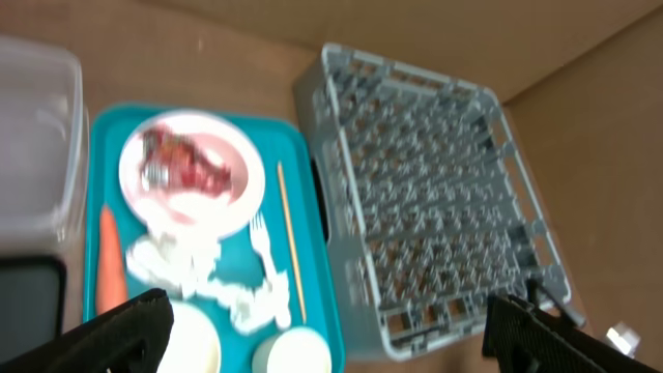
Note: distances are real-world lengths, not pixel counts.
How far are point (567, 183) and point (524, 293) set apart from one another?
0.398 metres

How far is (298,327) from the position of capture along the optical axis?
0.468 metres

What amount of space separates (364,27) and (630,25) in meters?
0.663

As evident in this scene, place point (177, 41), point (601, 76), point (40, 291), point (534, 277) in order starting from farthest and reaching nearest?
point (601, 76), point (534, 277), point (177, 41), point (40, 291)

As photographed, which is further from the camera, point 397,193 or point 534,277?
point 534,277

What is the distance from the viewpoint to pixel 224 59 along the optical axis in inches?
22.50

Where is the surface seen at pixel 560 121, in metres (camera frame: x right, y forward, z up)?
(0.631, 0.921, 0.183)

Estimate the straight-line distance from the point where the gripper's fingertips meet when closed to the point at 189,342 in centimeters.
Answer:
35.3

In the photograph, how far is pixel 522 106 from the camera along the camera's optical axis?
39.86 inches

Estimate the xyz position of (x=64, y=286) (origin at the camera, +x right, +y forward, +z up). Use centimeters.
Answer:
(-28.4, 35.3, -10.4)

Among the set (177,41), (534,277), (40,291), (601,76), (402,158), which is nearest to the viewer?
(40,291)

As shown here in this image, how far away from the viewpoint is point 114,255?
1.217ft

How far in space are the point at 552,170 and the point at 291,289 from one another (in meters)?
0.844

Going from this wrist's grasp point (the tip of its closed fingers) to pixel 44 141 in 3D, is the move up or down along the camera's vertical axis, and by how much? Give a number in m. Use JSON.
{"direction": "up", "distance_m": 0.089}

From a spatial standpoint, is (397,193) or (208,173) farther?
(397,193)

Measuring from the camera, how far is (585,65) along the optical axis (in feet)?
2.851

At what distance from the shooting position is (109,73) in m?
0.464

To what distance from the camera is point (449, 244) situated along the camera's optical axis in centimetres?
65.1

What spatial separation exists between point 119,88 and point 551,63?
0.984 meters

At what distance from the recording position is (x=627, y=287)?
79.6 cm

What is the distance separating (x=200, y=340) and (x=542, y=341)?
389 millimetres

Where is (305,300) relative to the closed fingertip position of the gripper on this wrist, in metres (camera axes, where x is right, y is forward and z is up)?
(-0.039, 0.392, -0.130)

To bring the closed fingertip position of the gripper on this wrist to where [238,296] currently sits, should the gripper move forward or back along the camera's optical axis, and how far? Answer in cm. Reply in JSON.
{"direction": "forward", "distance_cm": 31.2}

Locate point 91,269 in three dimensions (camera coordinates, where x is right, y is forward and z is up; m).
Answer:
(-0.262, 0.362, -0.089)

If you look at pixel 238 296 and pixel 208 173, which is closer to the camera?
pixel 238 296

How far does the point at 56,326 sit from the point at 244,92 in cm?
40.3

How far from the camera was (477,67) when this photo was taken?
2.766 ft
